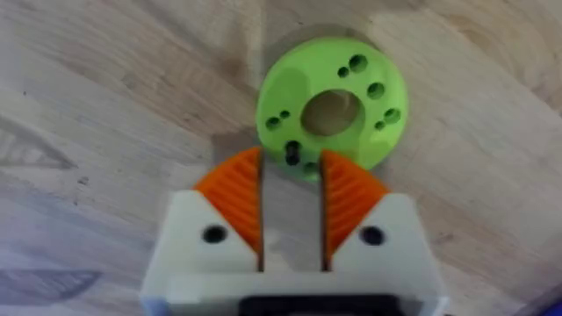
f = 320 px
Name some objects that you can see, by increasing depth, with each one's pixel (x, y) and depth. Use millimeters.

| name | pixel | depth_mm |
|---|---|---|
| green plastic ring | [316, 66] | 176 |
| black screw | [292, 147] | 185 |

